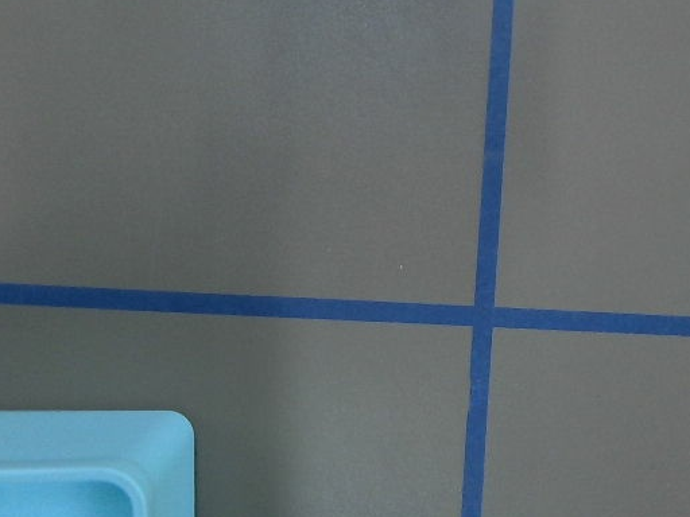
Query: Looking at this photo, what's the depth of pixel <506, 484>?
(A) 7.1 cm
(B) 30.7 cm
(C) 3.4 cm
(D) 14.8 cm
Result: B
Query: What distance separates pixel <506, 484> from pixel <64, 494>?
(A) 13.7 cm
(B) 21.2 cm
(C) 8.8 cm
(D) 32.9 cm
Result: B
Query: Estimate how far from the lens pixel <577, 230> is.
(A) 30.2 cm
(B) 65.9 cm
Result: A
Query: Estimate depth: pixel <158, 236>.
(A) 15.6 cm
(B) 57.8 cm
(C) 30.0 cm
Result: C
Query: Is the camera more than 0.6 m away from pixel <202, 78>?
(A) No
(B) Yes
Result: A
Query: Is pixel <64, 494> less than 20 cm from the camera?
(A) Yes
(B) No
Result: B
